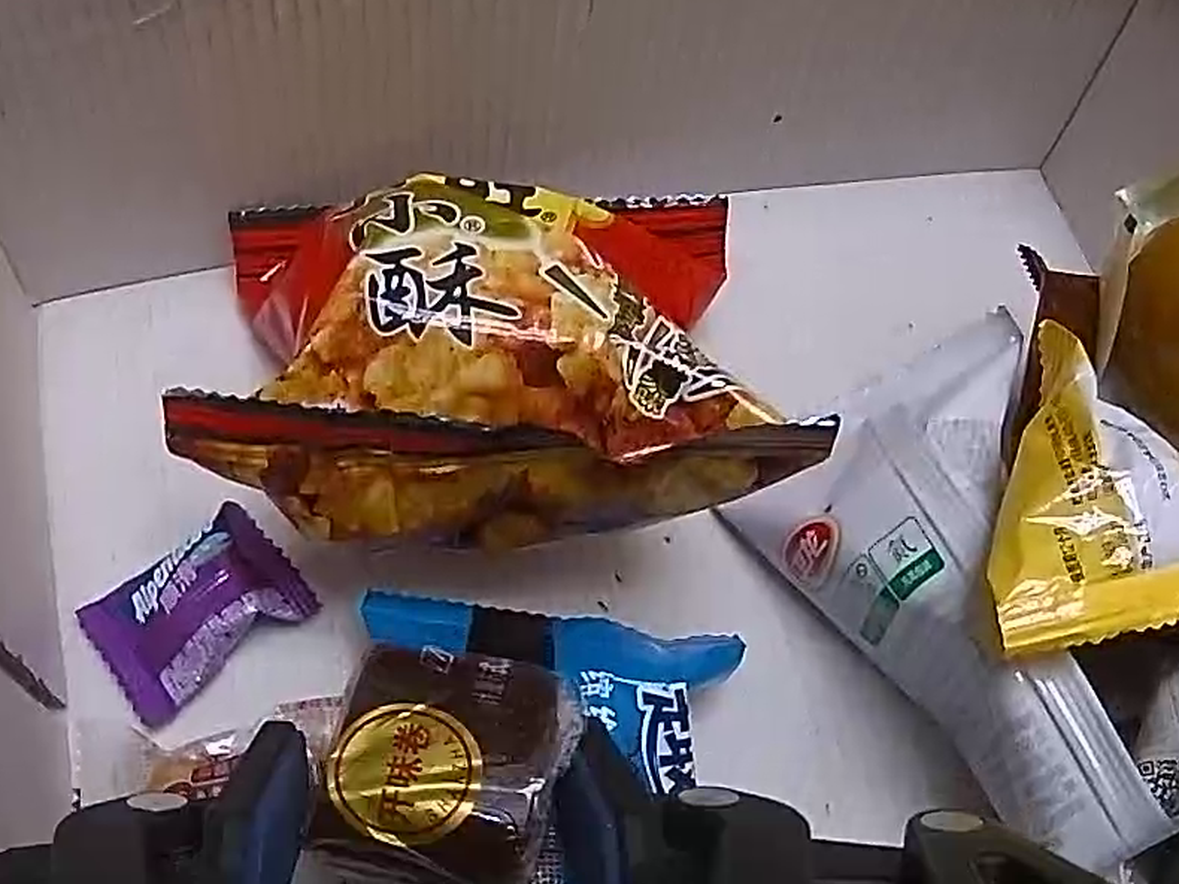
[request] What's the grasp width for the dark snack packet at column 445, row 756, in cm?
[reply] 2.8 cm.
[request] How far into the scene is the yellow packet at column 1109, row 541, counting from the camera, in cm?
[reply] 15.1 cm.
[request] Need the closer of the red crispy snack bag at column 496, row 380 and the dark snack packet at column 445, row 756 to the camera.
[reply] The dark snack packet.
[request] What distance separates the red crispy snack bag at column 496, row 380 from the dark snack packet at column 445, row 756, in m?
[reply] 0.058 m.
